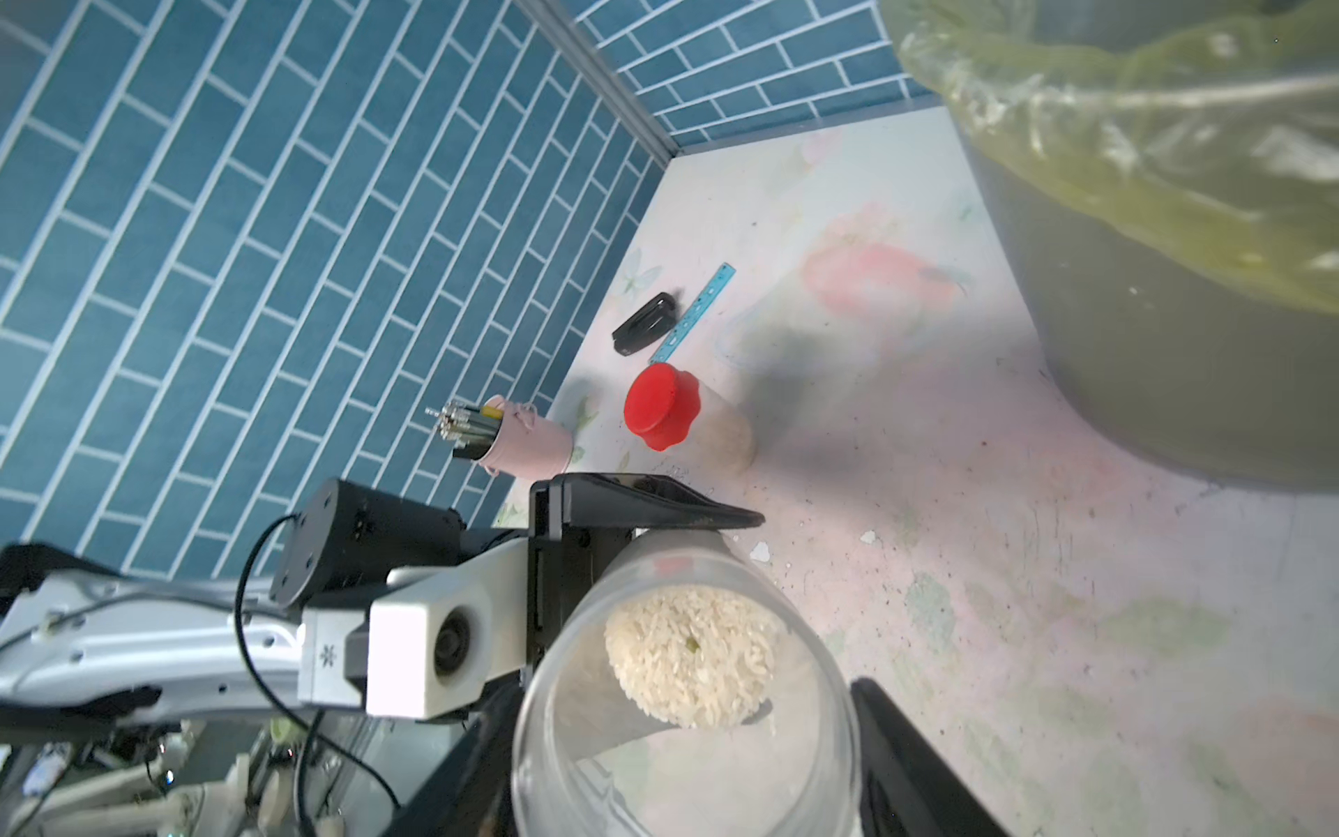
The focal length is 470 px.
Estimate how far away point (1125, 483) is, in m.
0.29
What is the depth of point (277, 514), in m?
0.66
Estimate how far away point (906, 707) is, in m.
0.33
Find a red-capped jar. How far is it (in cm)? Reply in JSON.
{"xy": [685, 423], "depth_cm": 40.8}
